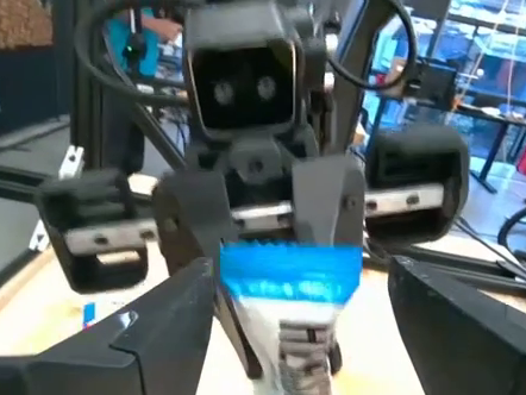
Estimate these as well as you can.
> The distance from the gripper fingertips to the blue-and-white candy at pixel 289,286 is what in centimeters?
2.1 cm
